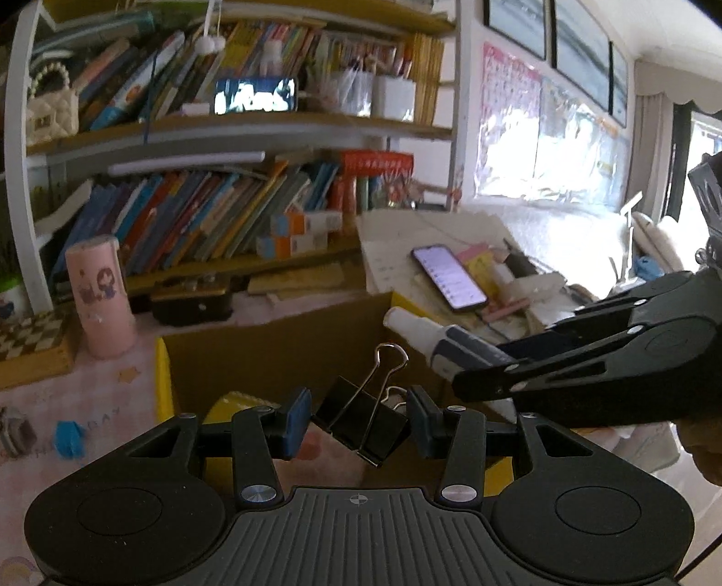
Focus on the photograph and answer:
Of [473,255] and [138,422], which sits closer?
[138,422]

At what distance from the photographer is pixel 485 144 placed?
4.067 ft

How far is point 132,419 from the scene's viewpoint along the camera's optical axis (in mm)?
298

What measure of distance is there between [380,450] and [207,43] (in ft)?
1.941

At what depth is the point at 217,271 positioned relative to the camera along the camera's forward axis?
0.612m

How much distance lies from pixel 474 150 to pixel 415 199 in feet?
1.961

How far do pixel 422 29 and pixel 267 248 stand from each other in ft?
2.227

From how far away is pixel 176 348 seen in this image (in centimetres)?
25.7

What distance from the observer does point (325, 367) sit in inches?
13.39

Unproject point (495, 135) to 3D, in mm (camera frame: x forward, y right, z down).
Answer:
(1253, 559, -667)

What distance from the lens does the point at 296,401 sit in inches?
4.43

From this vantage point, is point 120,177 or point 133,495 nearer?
point 133,495

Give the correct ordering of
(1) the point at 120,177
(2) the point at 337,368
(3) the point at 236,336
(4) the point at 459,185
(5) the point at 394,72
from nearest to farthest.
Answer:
1. (3) the point at 236,336
2. (2) the point at 337,368
3. (1) the point at 120,177
4. (5) the point at 394,72
5. (4) the point at 459,185

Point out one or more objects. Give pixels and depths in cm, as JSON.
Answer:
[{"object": "black metal binder clip", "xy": [361, 419], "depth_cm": 13.6}, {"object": "pink checked tablecloth", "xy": [107, 393], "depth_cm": 32.7}]

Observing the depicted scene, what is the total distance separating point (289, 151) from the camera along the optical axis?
0.732 metres

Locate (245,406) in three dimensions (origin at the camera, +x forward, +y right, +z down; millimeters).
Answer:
(237, -87, 84)

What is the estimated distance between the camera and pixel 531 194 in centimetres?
151.2

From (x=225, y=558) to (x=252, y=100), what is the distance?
2.144 ft
